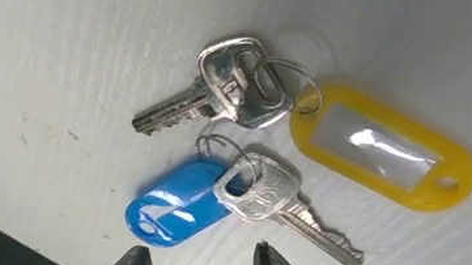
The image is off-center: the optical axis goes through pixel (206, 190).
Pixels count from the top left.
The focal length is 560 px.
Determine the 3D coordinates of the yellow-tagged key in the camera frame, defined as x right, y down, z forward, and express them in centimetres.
[4.0, -1.1, 14.0]
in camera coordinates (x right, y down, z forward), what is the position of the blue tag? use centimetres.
[-0.9, 1.0, 18.3]
